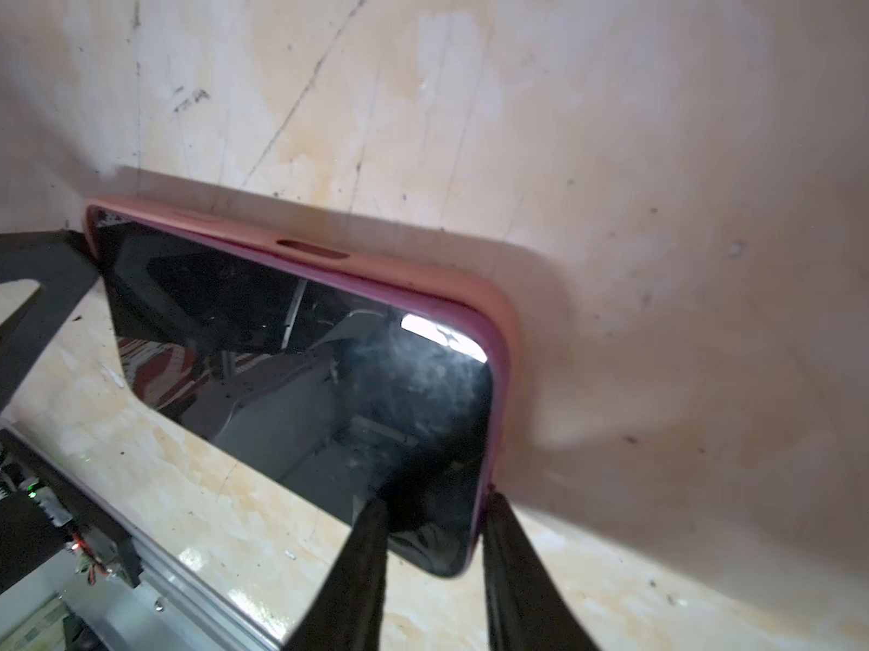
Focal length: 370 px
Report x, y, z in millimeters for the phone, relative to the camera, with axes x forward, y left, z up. (89, 26, -10)
